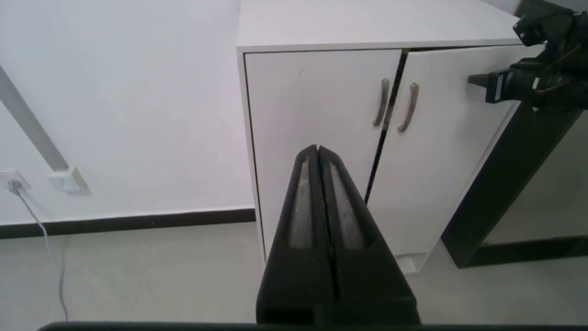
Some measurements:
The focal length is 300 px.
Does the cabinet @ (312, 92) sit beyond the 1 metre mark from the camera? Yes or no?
no
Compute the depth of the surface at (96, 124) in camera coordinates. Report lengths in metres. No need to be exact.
Roughly 0.74 metres from the viewpoint.
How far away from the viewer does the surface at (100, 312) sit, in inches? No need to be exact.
Close to 34 inches.
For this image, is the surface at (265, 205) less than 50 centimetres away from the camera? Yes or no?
no
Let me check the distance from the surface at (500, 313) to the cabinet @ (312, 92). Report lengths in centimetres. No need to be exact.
Best guess: 90 centimetres.
